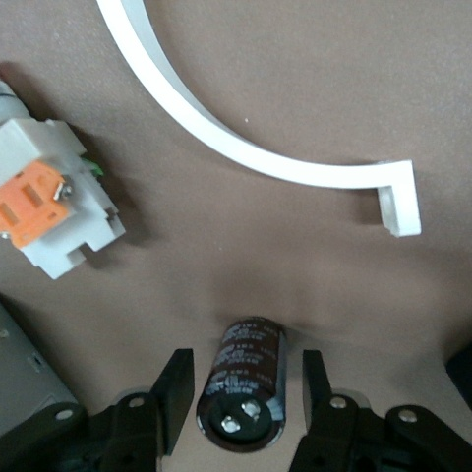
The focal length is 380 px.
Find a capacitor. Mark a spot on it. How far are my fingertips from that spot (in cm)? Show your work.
Where the fingertips would meet: at (246, 384), depth ≈ 16.4 cm
Capacitor: at (242, 400), depth ≈ 12.2 cm
Forward = object depth - fingertip depth = 12.2 - 16.4 = -4.2 cm
Right of the fingertips ≈ 0.1 cm
Down from the fingertips ≈ -1.1 cm
Total distance = sqrt(forward^2 + right^2 + down^2) = sqrt((-4.2)^2 + 0.1^2 + (-1.1)^2) = 4.3 cm
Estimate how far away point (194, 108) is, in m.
0.117
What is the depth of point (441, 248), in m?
0.149
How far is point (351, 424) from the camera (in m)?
0.106
